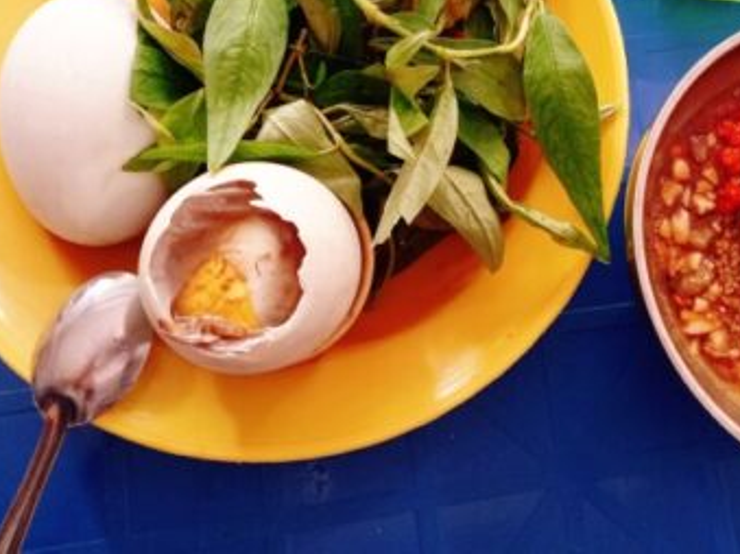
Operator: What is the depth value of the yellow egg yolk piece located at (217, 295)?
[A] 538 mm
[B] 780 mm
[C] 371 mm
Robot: C
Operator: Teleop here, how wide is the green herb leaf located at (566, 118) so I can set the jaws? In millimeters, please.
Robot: 16 mm
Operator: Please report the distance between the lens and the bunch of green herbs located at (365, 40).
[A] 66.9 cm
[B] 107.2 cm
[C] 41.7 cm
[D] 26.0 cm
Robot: C
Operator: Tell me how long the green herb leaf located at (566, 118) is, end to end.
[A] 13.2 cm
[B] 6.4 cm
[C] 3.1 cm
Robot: B
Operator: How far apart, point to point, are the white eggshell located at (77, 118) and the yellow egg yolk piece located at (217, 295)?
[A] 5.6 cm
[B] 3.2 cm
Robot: A
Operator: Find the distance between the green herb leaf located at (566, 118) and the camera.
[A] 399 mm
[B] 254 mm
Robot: A
